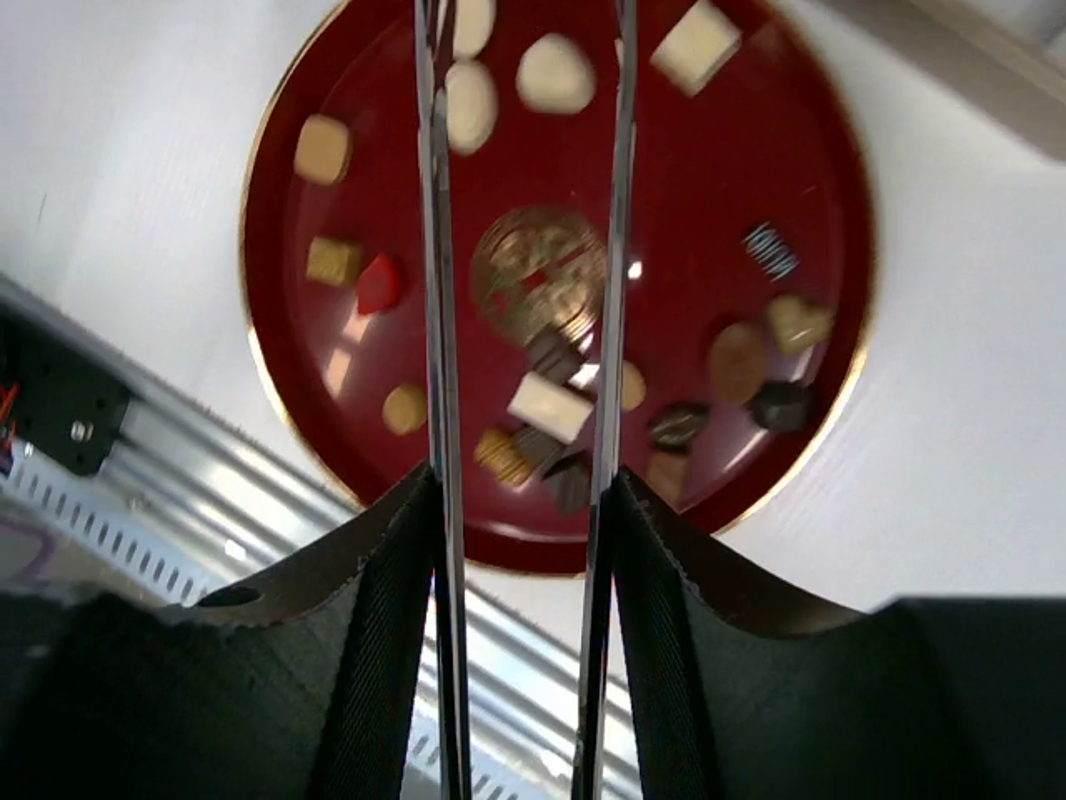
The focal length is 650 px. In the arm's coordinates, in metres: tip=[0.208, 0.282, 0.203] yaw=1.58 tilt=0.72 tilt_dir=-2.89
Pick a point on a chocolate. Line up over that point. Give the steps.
Chocolate: pixel (678, 424)
Spot straight below the gripper: (602, 374)
Error right in the picture ≈ 0.037 m
Error up in the picture ≈ -0.023 m
Picture right, in the arm's axes = (cos(yaw), sin(yaw)) = (cos(1.58), sin(1.58)) = (-0.009, 1.000)
Picture up, in the arm's axes = (-sin(yaw), cos(yaw)) = (-1.000, -0.009)
Move = error right × picture right + error up × picture up = 0.037 × (-0.009, 1.000) + (-0.023) × (-1.000, -0.009) = (0.023, 0.037) m
Goal = tip + move = (0.208, 0.282) + (0.023, 0.037) = (0.231, 0.319) m
Distance to move = √(0.023² + 0.037²) = 0.044 m
Lined up before the move (within 0.02 m)? 0.044 ≥ 0.02, so no
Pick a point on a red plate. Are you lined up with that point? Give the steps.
Red plate: pixel (757, 150)
Spot straight below the gripper: (602, 374)
Error right in the picture ≈ 0.066 m
Error up in the picture ≈ 0.103 m
Picture right, in the arm's axes = (cos(yaw), sin(yaw)) = (cos(1.58), sin(1.58)) = (-0.009, 1.000)
Picture up, in the arm's axes = (-sin(yaw), cos(yaw)) = (-1.000, -0.009)
Move = error right × picture right + error up × picture up = 0.066 × (-0.009, 1.000) + 0.103 × (-1.000, -0.009) = (-0.104, 0.065) m
Goal = tip + move = (0.208, 0.282) + (-0.104, 0.065) = (0.104, 0.347) m
Distance to move = √((-0.104)² + 0.065²) = 0.123 m
Lined up (within 0.02 m)? 0.123 ≥ 0.02, so no
